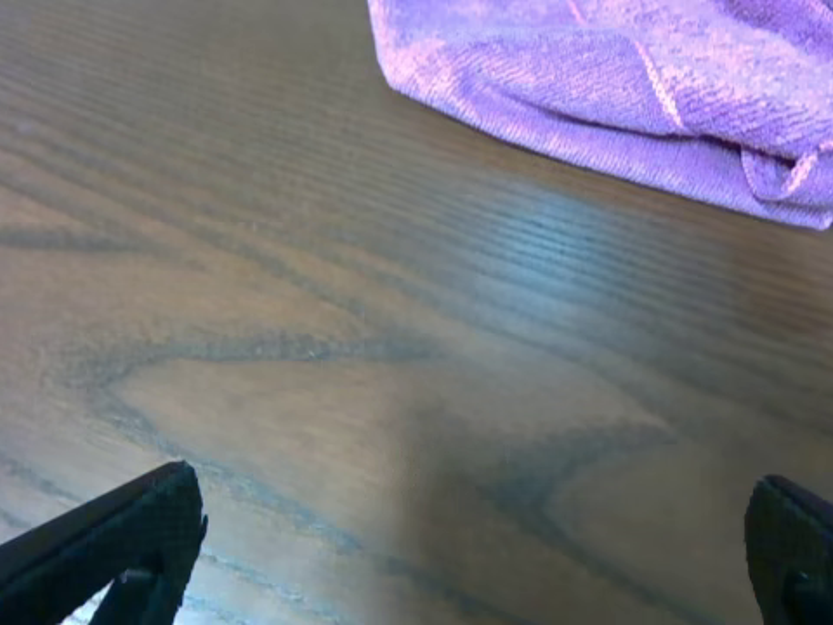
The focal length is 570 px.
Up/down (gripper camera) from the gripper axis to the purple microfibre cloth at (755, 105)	up
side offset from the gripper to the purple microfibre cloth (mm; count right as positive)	96
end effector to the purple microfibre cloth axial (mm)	130
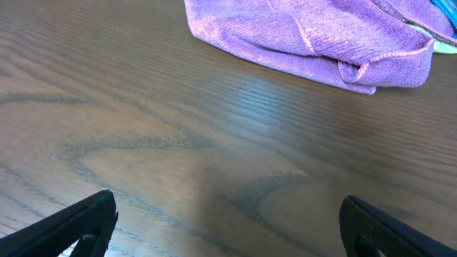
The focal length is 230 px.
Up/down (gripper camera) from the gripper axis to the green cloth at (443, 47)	up
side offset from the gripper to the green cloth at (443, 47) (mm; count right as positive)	223
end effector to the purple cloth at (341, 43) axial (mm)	131
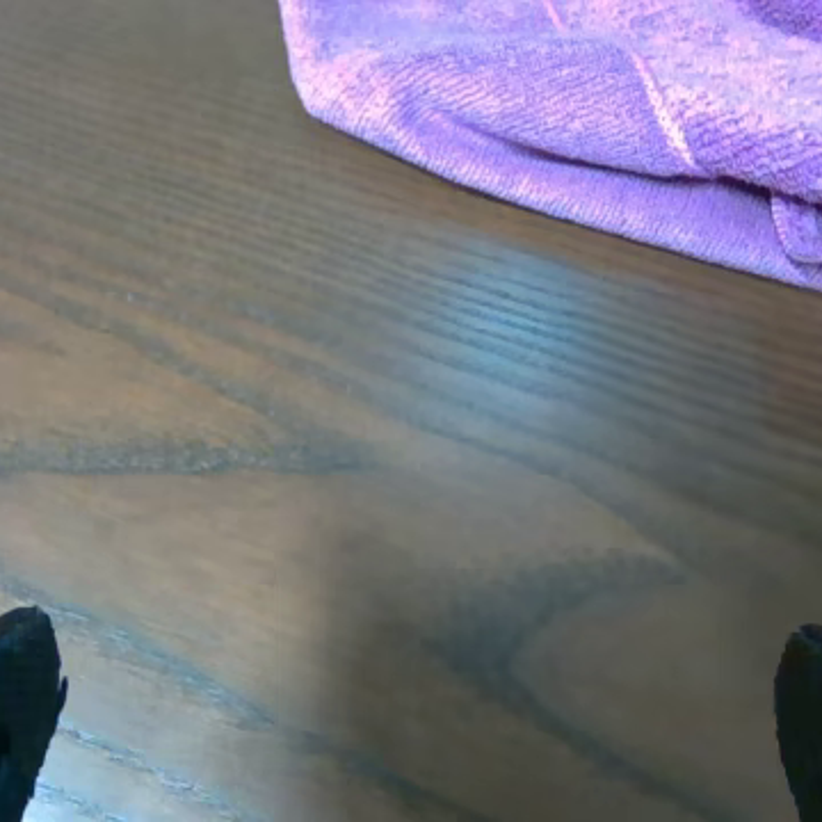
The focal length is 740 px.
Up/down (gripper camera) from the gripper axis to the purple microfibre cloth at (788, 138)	up
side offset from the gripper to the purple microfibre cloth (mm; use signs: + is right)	96
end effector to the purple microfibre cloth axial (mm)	130
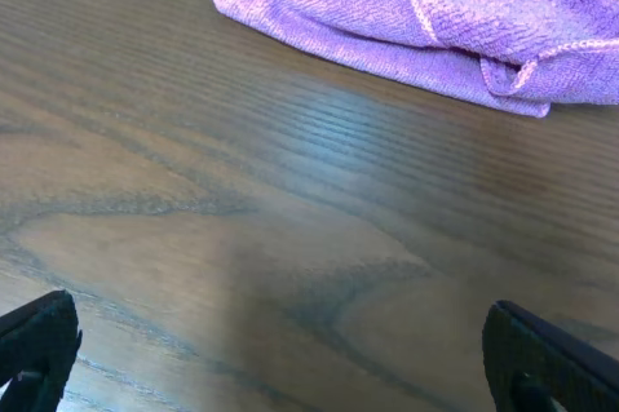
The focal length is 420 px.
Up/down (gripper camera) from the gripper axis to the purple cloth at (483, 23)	up
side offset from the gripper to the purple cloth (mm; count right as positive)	93
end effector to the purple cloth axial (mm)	131
